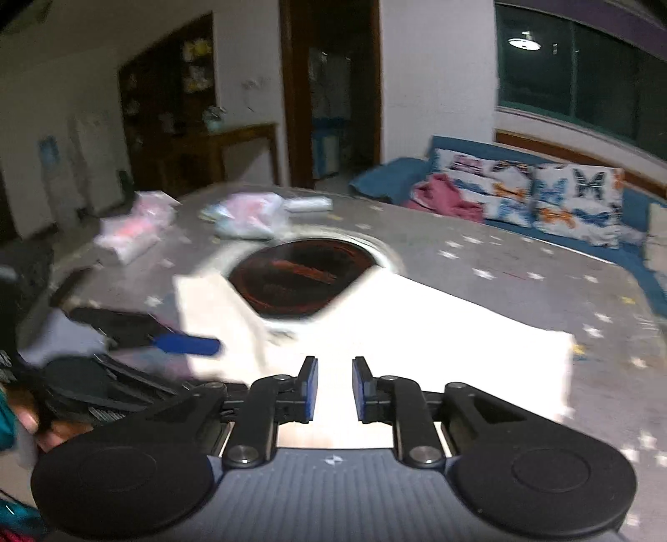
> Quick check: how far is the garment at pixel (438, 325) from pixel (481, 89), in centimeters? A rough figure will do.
They're about 189 cm apart.
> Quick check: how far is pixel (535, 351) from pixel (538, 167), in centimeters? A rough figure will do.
They're about 164 cm apart.
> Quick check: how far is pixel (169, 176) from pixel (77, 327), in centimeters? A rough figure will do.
They're about 296 cm apart.
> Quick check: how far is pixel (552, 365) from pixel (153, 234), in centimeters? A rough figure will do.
They're about 70 cm apart.
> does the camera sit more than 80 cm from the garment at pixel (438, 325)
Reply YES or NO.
NO.
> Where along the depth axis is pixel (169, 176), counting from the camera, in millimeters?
The depth is 2525 mm.
